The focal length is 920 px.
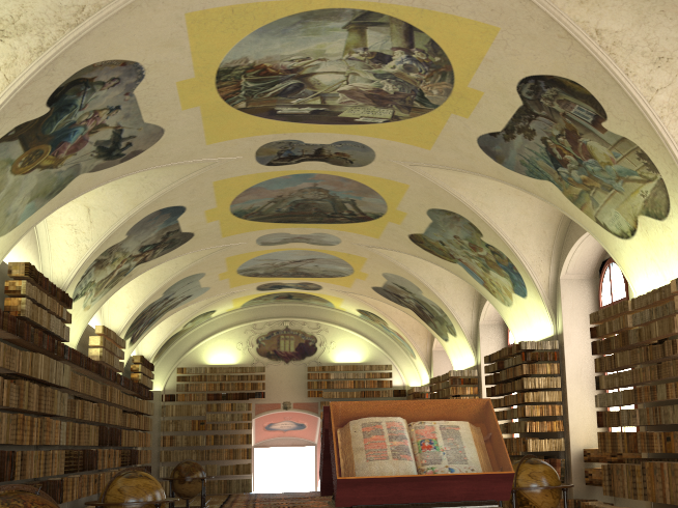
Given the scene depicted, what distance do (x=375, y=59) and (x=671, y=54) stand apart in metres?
4.46

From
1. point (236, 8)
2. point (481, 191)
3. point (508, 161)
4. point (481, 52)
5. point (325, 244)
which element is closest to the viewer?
point (236, 8)

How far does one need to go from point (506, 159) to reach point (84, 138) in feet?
23.9

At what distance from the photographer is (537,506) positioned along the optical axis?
13331 millimetres

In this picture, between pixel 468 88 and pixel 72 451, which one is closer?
pixel 468 88

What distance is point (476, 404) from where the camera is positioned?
275 inches

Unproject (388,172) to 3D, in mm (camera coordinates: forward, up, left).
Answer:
(19583, 1737, -1056)

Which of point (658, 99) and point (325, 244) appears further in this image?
point (325, 244)

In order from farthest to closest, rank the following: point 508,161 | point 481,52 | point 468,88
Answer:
point 508,161 → point 468,88 → point 481,52

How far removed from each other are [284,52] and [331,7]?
1545 mm

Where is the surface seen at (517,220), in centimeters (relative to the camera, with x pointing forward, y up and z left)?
(2001, 74, -394)

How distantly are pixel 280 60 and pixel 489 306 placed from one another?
1527 cm

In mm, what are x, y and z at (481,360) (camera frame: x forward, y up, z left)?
(28049, -3270, -4387)

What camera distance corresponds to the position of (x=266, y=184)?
20739mm

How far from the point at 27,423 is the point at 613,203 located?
10535 millimetres

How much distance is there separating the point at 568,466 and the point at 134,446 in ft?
48.8

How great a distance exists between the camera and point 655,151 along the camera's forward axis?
1319cm

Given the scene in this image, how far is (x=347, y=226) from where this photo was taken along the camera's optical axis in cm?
2466

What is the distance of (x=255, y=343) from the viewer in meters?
37.5

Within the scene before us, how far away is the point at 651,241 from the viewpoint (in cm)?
1488

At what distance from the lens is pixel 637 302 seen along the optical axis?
14.2 metres

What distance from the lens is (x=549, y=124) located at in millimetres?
14591

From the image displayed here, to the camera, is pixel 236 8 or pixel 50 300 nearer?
pixel 236 8
